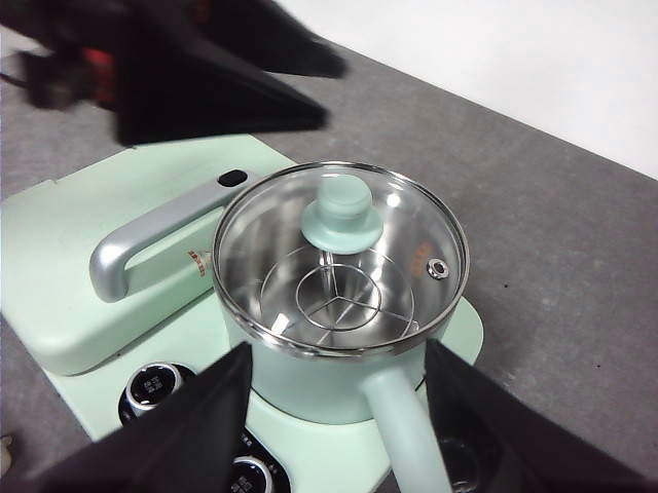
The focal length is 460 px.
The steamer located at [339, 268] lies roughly twenty-one centimetres from the fingertips.
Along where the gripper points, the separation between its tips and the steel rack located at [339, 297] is eighteen centimetres.
